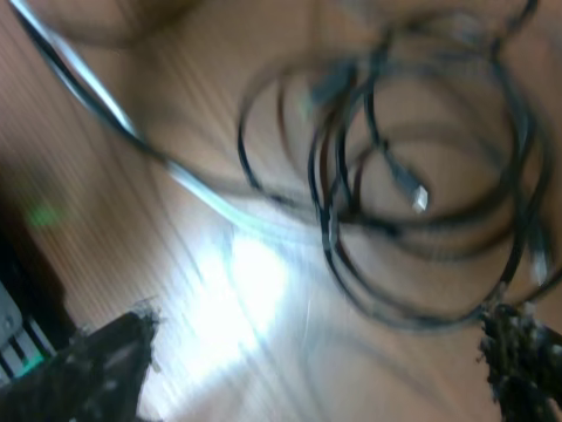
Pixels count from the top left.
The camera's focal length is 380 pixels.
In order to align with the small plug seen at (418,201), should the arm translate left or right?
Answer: right
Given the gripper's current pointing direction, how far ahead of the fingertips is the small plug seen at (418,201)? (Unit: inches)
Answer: ~6 inches
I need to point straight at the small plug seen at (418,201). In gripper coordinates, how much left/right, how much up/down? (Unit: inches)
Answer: 3 inches to the right, 1 inch down
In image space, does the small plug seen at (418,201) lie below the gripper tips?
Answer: no
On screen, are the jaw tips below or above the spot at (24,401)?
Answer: above
